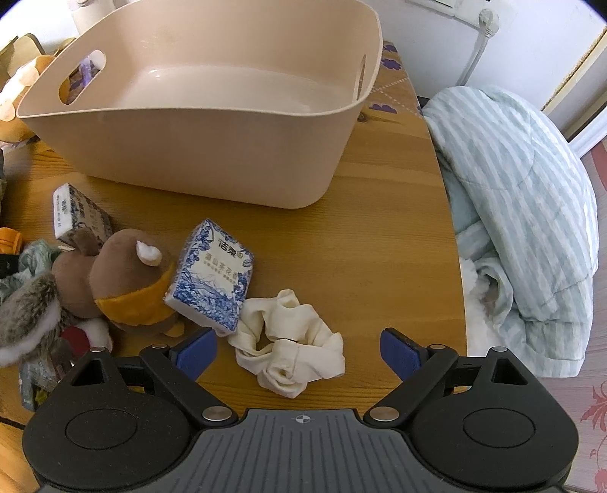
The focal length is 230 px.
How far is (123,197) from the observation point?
19.7cm

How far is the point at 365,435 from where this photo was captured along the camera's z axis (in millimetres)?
45

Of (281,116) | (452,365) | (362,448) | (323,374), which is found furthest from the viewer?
(323,374)

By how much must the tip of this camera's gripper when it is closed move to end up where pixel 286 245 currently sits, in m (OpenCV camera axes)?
(-0.016, -0.046, 0.064)

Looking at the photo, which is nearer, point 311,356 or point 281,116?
point 281,116

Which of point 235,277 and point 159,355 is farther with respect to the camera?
point 235,277

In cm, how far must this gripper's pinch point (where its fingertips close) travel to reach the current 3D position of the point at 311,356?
3.3

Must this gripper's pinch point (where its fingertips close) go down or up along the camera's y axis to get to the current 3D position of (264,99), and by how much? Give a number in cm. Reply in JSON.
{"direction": "up", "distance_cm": 22.2}

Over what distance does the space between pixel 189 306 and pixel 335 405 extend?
0.134 metres

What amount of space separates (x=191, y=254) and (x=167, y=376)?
99 mm

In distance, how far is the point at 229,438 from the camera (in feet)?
0.141

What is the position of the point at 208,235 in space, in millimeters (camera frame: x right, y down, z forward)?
(-69, -16, 159)

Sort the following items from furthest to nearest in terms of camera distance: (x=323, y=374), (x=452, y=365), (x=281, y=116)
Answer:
1. (x=323, y=374)
2. (x=281, y=116)
3. (x=452, y=365)

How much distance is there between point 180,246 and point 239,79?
9.24 inches

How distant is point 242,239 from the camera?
193mm

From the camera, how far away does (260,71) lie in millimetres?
244

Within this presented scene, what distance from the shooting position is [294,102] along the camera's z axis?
23.1 cm

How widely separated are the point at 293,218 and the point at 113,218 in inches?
7.86

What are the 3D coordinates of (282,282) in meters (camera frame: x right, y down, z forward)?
(-0.018, 0.020, 0.185)

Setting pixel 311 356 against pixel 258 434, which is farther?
pixel 311 356

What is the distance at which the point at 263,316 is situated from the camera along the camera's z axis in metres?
0.164

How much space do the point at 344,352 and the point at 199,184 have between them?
17.5 centimetres

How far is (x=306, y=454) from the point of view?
40 mm

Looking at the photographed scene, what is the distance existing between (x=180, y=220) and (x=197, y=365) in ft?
0.480

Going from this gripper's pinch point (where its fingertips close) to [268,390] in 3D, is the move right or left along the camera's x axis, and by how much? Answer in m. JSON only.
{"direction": "left", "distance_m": 0.030}

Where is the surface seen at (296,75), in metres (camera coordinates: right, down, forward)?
(-0.013, -0.240, 0.243)

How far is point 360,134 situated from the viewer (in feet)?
0.750
